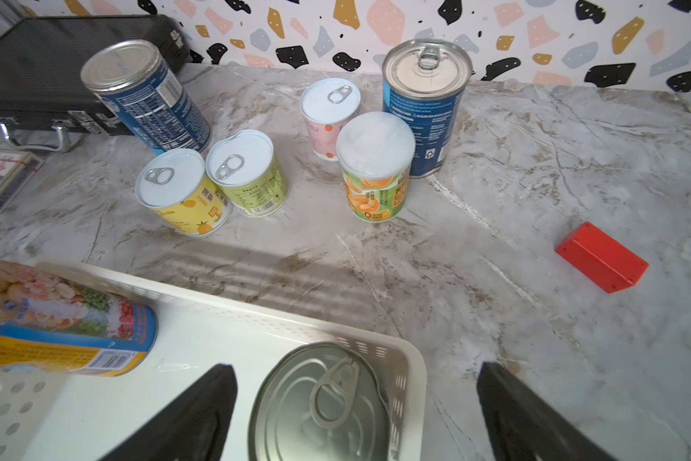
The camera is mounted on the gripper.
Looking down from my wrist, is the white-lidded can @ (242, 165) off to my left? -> yes
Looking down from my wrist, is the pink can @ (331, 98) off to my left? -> yes
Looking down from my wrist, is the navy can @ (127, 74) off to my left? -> yes
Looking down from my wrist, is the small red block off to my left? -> no
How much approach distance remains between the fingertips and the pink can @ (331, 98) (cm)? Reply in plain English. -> Close to 28.9 cm.
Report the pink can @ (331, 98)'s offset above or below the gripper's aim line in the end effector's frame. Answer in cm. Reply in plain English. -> It's 7.9 cm up.
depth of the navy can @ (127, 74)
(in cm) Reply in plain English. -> Approximately 28.6 cm.
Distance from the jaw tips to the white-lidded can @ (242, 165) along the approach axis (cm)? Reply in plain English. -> Roughly 21.6 cm.
